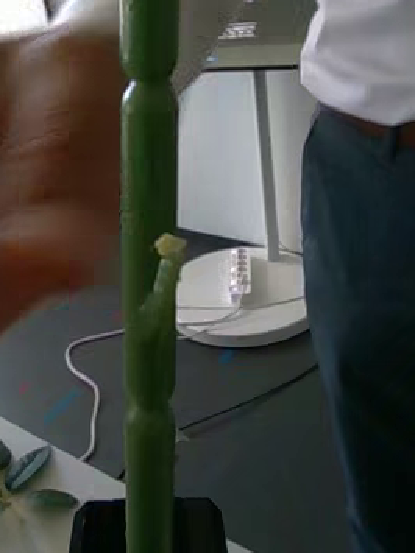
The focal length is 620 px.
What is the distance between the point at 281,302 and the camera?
1.96m

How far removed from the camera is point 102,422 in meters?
1.65

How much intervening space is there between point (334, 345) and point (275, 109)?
52.18 inches

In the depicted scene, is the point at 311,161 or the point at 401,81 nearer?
the point at 401,81

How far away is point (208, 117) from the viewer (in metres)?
2.14

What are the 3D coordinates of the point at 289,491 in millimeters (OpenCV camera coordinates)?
(174, 466, 1419)

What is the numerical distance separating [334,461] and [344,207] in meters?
0.98

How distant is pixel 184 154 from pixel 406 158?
1.78 metres

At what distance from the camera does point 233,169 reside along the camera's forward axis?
2.21 m

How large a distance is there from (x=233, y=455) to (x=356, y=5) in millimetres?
1200

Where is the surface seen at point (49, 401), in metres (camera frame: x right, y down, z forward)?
(-0.451, 0.353, 1.749)

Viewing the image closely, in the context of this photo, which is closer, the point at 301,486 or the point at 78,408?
the point at 301,486

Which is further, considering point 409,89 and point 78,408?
point 78,408

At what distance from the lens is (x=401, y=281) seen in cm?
64.7

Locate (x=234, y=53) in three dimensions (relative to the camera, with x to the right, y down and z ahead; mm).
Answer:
(75, -606, 1631)

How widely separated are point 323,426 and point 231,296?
560 millimetres

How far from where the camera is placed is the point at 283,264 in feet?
7.04

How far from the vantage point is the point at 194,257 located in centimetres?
232.7

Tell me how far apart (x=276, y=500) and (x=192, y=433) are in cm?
28.0

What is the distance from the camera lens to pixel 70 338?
2.00 metres

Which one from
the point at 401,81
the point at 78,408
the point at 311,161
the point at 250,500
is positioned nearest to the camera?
the point at 401,81

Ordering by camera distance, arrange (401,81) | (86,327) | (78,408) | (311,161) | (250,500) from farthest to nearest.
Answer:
(86,327) → (78,408) → (250,500) → (311,161) → (401,81)

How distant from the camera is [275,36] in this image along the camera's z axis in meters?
1.56
